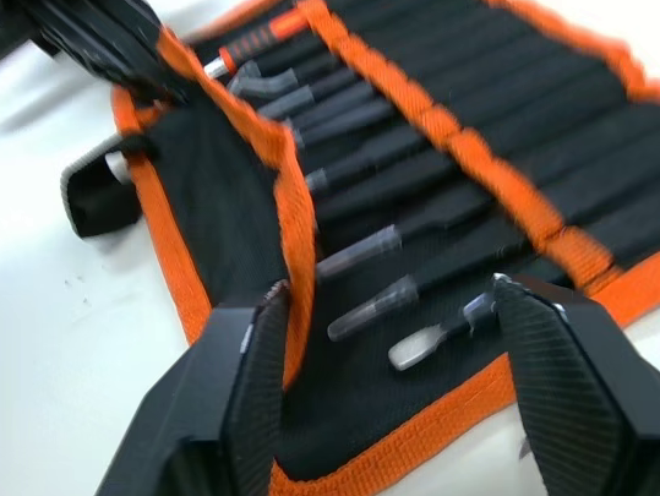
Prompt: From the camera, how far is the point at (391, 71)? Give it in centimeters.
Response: 17.6 cm

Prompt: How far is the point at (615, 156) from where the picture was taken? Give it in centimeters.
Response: 13.3 cm

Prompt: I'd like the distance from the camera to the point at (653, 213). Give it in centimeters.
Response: 12.0 cm

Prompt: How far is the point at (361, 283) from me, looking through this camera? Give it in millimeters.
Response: 130 mm

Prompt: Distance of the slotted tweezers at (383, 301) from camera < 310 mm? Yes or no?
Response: yes

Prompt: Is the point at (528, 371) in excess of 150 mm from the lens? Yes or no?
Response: no

